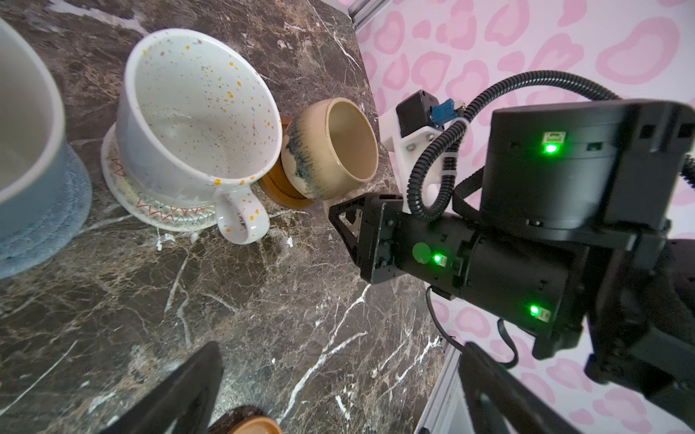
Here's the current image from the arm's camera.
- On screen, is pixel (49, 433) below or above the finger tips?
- Below.
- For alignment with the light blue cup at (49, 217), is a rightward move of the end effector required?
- No.
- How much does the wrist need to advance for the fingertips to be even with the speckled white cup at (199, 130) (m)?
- About 0.176 m.
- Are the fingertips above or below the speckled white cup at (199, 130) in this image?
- Below.
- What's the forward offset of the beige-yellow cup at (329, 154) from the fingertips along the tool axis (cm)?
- About 16.7 cm.
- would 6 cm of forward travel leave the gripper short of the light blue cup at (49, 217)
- Yes.
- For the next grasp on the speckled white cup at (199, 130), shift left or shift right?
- Left.
